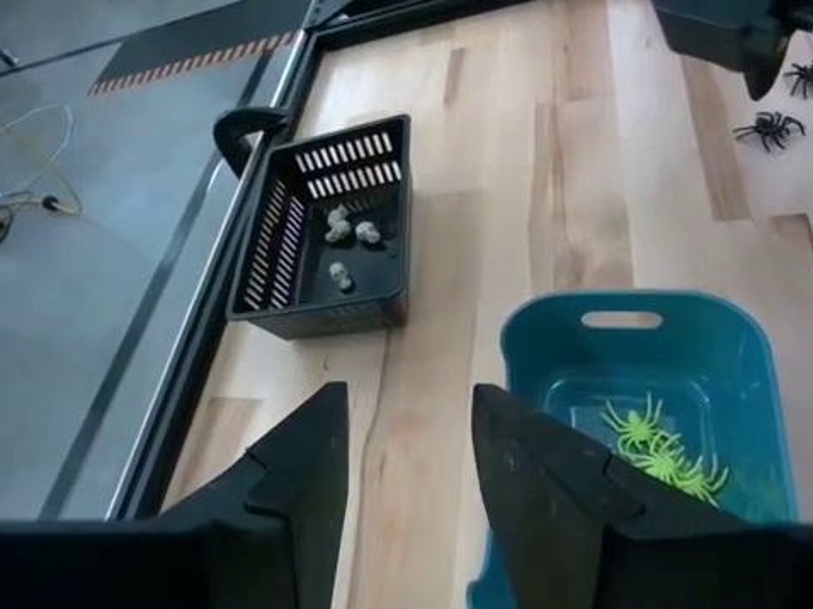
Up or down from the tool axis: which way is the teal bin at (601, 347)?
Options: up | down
down
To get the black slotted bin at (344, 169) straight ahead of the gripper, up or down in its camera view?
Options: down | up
up
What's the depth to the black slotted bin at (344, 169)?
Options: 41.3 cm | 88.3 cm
41.3 cm
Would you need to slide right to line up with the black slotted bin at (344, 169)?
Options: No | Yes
No
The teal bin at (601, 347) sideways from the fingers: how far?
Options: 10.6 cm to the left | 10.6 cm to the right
10.6 cm to the right
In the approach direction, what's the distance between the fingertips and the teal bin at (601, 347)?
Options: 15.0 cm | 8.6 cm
15.0 cm
